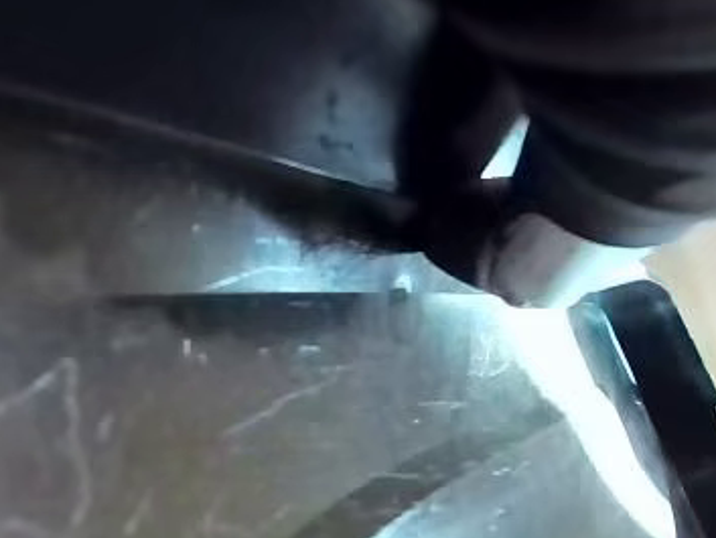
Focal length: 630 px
### Measure how far the spot at x=205, y=137 and the spot at x=280, y=486 are from each other. (in m)
Approx. 0.048 m

### Report the depth value at the spot at x=240, y=478. (in m)
Approx. 0.084 m

### Depth estimate for the spot at x=205, y=137, please. (in m)
Approx. 0.078 m

### Answer this for the image: the spot at x=268, y=84 closer to the camera than the spot at x=526, y=321? Return a boolean.
True

